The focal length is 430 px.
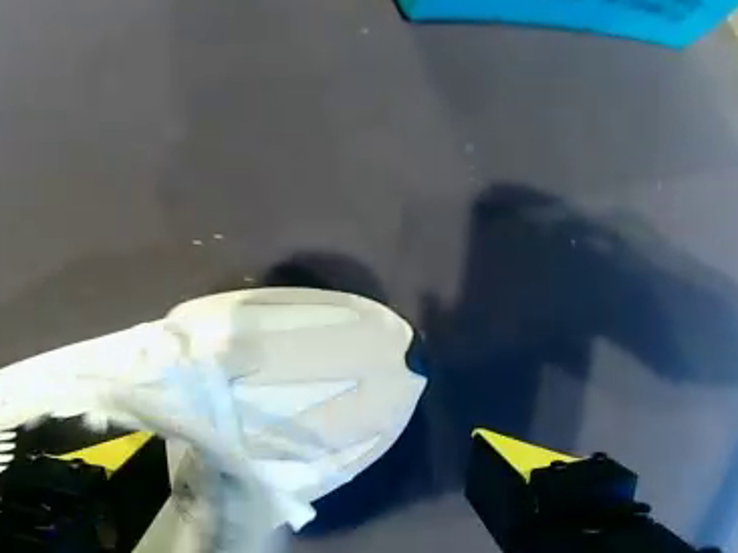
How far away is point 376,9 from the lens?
24.8 cm

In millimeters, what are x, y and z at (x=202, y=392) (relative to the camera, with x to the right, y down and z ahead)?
(-55, 39, 130)

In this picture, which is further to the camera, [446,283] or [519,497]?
[446,283]

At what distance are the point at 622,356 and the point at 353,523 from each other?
211 millimetres

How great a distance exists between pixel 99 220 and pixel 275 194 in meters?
0.10

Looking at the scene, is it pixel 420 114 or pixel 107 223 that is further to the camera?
pixel 420 114

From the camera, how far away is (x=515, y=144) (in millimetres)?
257

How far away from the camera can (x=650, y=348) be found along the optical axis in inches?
10.56

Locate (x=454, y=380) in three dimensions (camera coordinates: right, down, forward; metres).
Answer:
(0.049, 0.058, 0.230)

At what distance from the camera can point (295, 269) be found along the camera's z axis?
217 millimetres

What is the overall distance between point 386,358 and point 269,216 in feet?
0.33

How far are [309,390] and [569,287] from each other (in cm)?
18.8

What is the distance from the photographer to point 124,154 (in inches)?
7.98

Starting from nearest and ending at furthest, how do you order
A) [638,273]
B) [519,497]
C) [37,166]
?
[519,497] → [37,166] → [638,273]

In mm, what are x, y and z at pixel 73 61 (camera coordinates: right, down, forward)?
(-187, -143, 199)

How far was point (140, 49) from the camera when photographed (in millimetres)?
210

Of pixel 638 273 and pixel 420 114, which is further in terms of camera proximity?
pixel 638 273

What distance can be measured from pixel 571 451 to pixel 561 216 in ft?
0.51

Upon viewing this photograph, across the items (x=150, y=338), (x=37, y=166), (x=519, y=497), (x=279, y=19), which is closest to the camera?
(x=519, y=497)

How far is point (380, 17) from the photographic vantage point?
0.814 feet

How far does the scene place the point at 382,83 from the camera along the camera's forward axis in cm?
24.1

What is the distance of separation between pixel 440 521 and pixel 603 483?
0.17 metres

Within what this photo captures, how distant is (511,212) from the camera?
0.820ft
